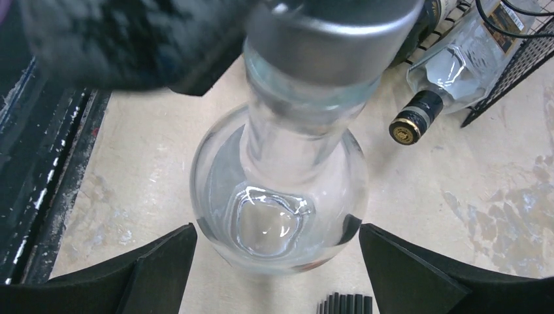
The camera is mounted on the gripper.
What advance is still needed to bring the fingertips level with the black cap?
Still 11.8 cm.
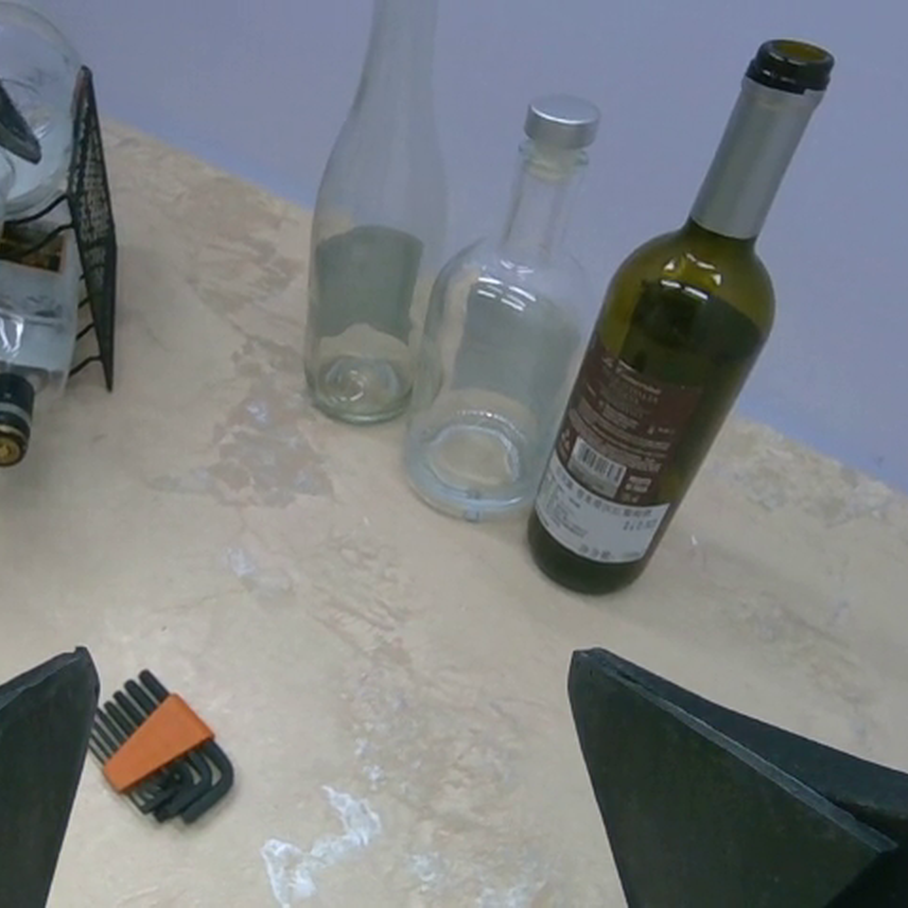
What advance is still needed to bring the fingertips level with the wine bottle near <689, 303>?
Still 21.8 cm.
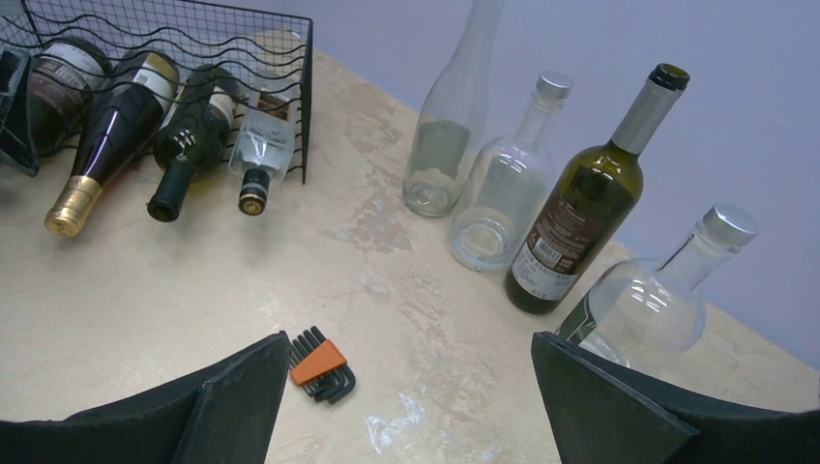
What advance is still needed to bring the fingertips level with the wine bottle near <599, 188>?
Still 22.2 cm.
